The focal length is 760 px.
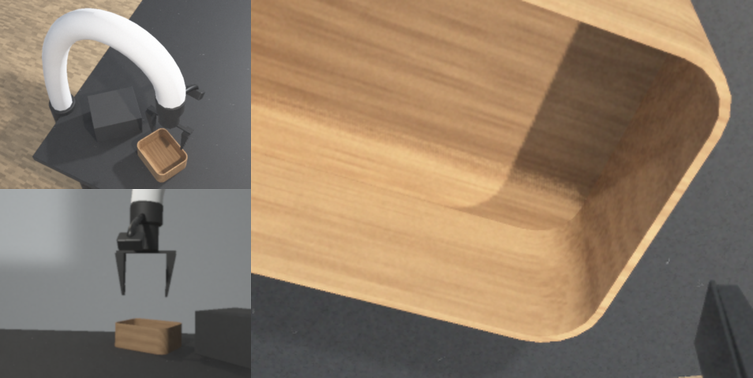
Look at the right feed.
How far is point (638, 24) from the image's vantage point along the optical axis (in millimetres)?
174

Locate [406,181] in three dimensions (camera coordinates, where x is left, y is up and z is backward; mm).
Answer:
(33, 3, -260)

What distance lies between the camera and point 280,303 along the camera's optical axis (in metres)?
0.30

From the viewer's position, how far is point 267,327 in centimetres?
31.0

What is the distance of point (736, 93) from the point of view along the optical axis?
24.2 cm

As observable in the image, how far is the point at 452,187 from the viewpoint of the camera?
0.860 feet

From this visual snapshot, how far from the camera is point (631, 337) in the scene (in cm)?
31.4

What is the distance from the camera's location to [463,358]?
12.69 inches

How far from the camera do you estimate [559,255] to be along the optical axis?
0.856 feet

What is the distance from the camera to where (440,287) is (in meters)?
0.24

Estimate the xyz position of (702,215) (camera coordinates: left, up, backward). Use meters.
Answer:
(-0.072, -0.010, -0.274)
